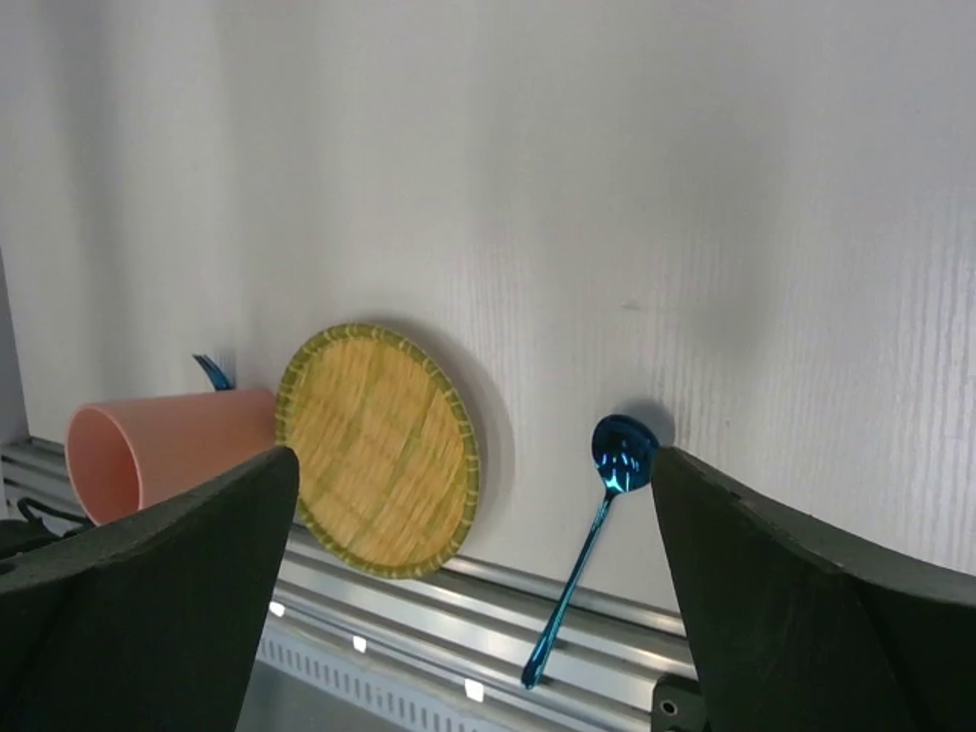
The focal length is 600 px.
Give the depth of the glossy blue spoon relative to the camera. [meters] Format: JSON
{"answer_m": 0.315}
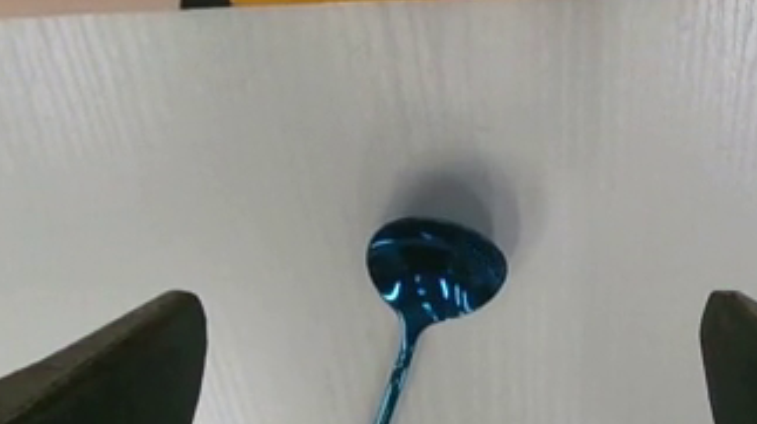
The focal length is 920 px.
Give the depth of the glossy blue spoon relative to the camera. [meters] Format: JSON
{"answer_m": 0.248}
